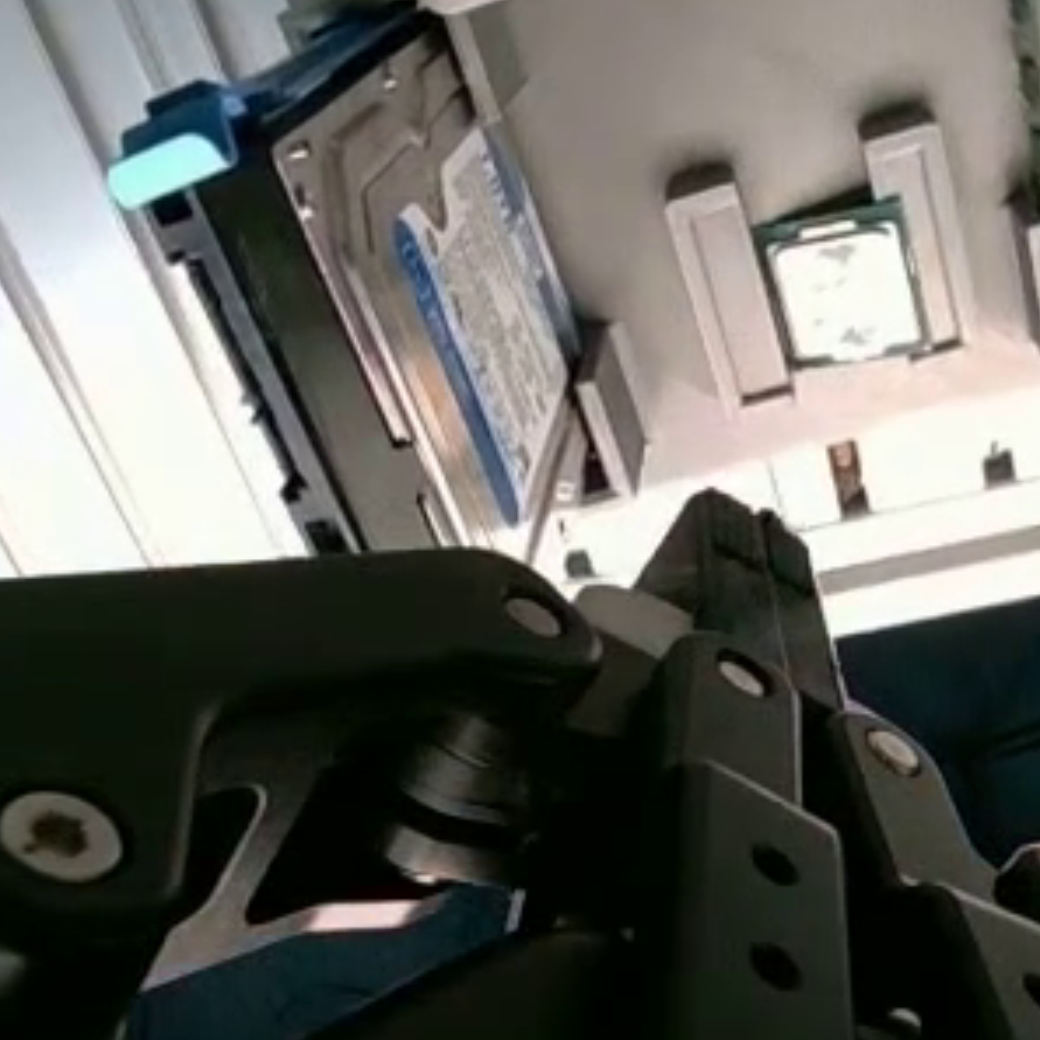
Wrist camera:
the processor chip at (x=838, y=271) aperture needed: 3.3 cm
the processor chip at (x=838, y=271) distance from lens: 33.2 cm
